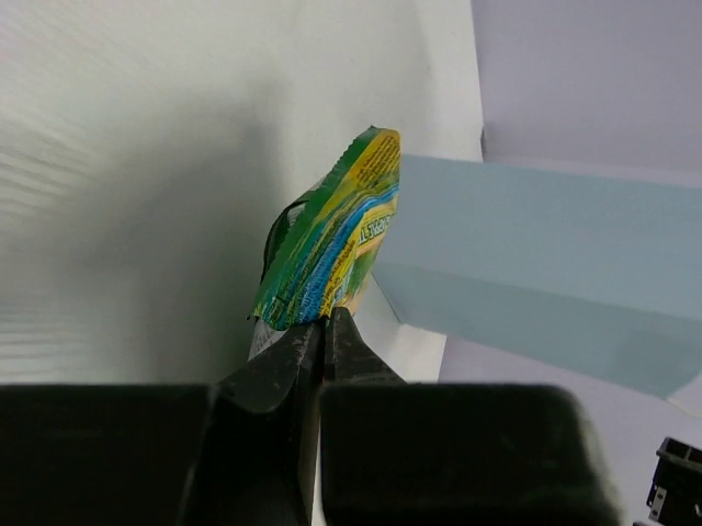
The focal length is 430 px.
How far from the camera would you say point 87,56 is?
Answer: Approx. 0.126 m
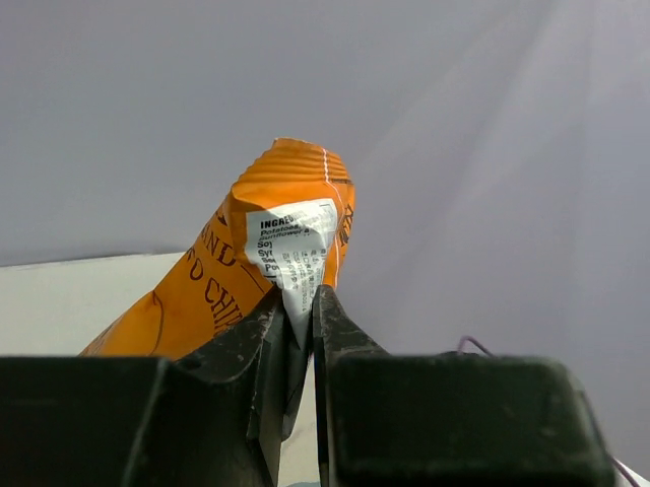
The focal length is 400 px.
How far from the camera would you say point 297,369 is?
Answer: Approx. 0.125 m
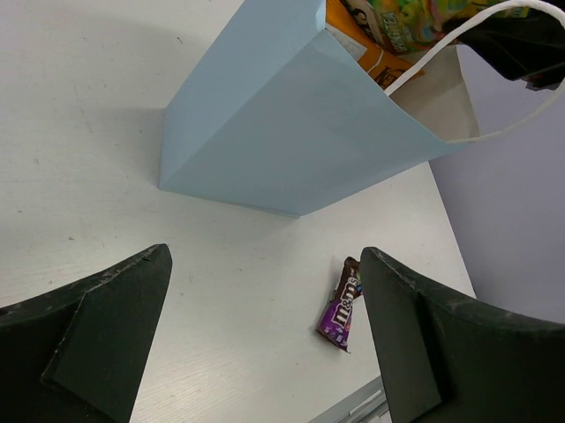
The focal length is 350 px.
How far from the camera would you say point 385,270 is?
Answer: Approx. 0.115 m
